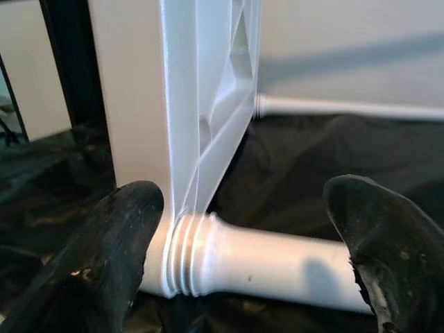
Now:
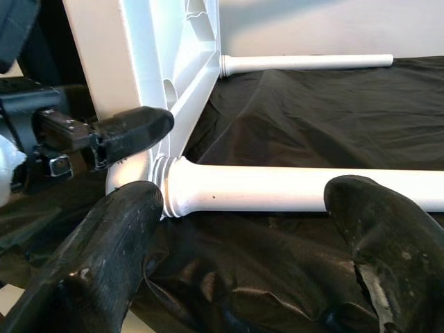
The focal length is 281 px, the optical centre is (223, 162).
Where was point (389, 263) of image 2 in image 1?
on the gripper
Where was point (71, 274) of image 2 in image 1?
on the gripper
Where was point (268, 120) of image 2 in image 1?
[314, 166]
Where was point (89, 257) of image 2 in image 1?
on the gripper
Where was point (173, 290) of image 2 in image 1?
out of view
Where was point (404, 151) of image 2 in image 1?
out of view
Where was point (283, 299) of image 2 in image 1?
out of view
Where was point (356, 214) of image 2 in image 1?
on the gripper
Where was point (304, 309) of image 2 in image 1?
out of view
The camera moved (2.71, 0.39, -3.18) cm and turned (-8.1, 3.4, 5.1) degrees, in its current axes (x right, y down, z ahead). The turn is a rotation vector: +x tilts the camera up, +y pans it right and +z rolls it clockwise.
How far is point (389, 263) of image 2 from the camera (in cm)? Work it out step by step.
In image 1: it moves with the camera, so can't triangulate
Depth ≈ 6.6 cm
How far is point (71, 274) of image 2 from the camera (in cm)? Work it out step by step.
In image 1: it moves with the camera, so can't triangulate
Depth ≈ 5.5 cm
